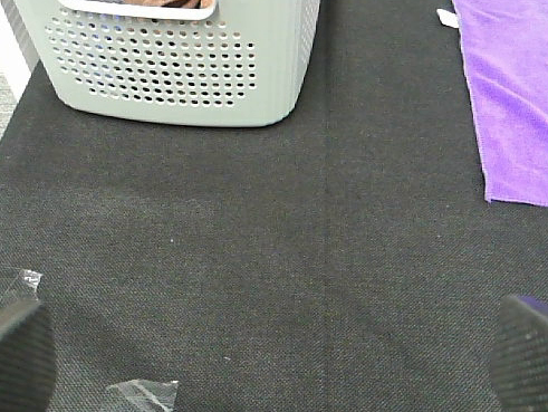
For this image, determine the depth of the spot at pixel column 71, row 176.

47.1 cm

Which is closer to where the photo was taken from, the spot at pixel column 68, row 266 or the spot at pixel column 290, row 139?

the spot at pixel column 68, row 266

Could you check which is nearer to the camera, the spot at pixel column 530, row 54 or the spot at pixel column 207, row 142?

the spot at pixel column 207, row 142

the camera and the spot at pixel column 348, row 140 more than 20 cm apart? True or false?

true

